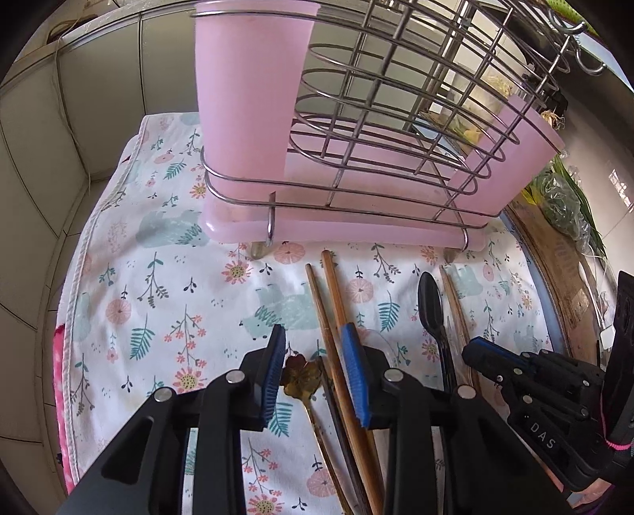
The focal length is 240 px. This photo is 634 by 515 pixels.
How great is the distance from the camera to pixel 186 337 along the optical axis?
0.14 meters

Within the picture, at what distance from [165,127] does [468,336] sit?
0.38 metres

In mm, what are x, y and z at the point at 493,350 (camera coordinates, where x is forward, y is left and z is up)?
(131, -125, -57)

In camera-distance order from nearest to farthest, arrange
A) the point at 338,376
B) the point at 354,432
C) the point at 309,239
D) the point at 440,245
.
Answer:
the point at 354,432
the point at 338,376
the point at 309,239
the point at 440,245

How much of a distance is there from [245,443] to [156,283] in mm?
123

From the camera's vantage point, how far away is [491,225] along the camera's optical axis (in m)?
0.26

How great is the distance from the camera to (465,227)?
0.634 ft

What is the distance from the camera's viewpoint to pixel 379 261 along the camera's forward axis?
7.77 inches

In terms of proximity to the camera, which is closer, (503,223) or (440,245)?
(440,245)

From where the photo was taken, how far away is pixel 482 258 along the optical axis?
233 mm

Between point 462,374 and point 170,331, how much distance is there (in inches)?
8.72

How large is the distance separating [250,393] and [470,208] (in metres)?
0.22

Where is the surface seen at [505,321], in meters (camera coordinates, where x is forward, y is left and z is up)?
(0.195, -0.200, -0.055)

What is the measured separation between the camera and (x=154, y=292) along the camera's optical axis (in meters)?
0.14

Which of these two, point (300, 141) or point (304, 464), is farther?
point (300, 141)

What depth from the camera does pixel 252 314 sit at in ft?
0.51

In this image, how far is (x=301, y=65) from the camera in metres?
0.08

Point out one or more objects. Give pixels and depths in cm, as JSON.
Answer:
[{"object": "pink rack", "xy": [254, 119], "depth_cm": 10.3}]
